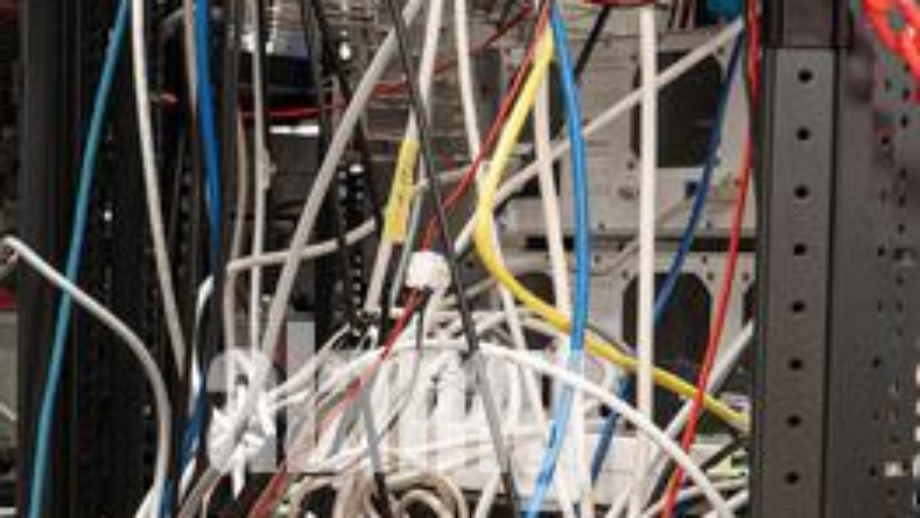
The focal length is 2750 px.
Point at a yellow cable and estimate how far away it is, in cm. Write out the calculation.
Location: (526, 292)
Edges: (498, 141), (732, 428)
Span in pixels = sqrt((732 - 498)**2 + (428 - 141)**2) = 370 px
True span ~ 27.5 cm
Distance from the camera = focal length * true span / span in pixels = 2750 * 27.5 / 370 = 204.4 cm
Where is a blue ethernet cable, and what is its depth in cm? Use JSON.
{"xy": [547, 470], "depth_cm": 207.8}
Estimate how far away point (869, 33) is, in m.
1.849
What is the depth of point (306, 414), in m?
2.269
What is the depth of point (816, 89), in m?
1.843
